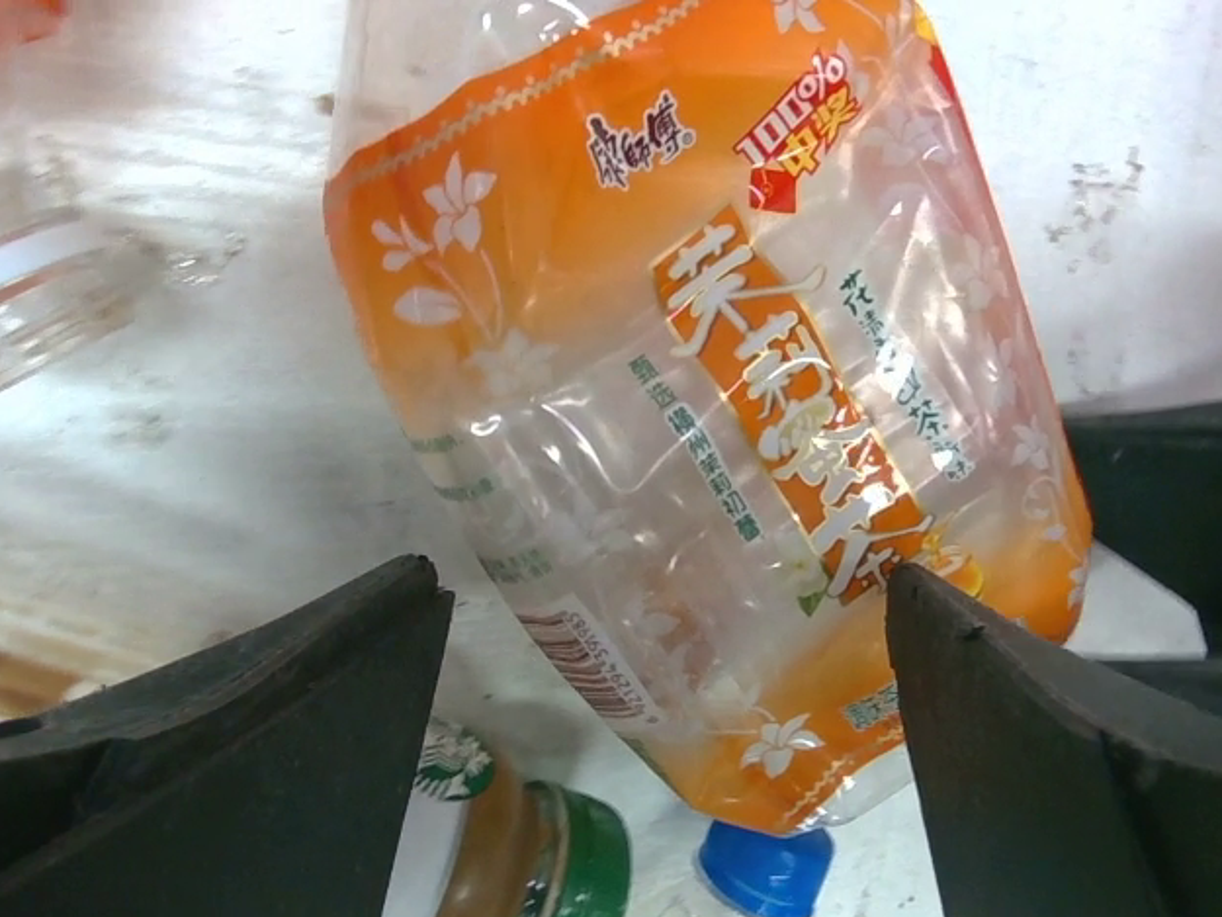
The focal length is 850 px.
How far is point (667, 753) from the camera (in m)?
0.14
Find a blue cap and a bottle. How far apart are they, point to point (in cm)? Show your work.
Blue cap: at (763, 871), depth ≈ 19.4 cm
Bottle: at (511, 861), depth ≈ 15.8 cm
Gap in the image plane ≈ 5.4 cm
Depth gap = 19.4 − 15.8 = 3.6 cm
Straight-line distance = √(gap in the image plane² + depth gap²) = √(5.4² + 3.6²) = 6.5 cm
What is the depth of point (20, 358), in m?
0.12
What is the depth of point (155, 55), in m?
0.14
